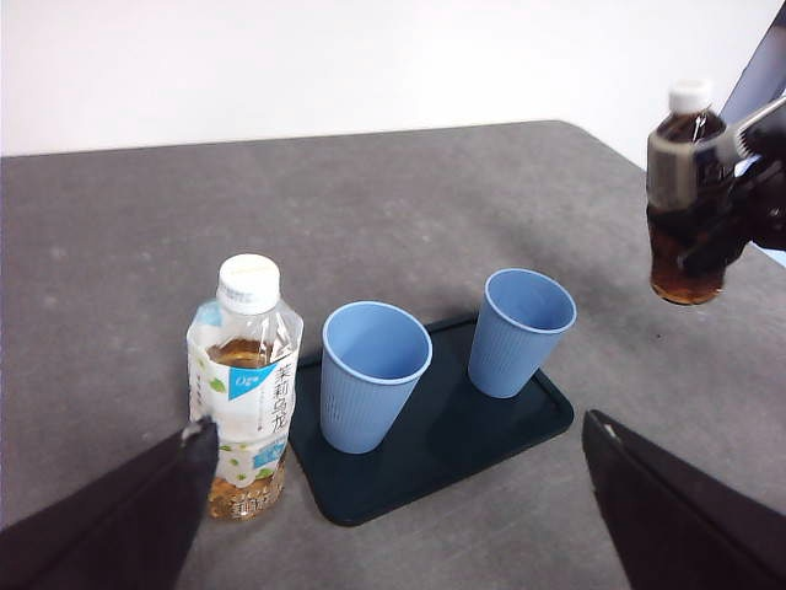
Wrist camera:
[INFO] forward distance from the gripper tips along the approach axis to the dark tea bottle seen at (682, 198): 34.2 centimeters
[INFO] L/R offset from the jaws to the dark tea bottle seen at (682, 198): Right by 22.3 centimeters
